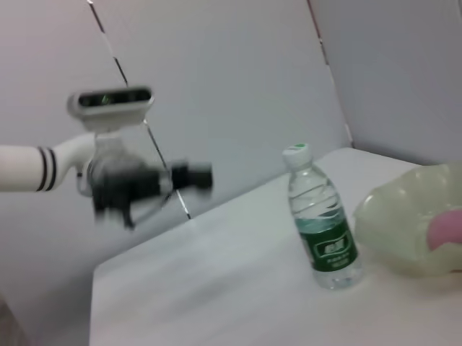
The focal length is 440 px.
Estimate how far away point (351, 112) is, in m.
0.934
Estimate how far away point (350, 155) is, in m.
0.927
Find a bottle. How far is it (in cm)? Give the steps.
Pixel: (321, 224)
Edges: (295, 144), (343, 287)
Span in the image = √((343 - 295)² + (287 - 144)²) = 151 px
Physical span ≈ 18.2 cm
Depth = focal length × physical span / span in the image = 440 × 18.2 / 151 = 53.0 cm
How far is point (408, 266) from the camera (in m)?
0.495
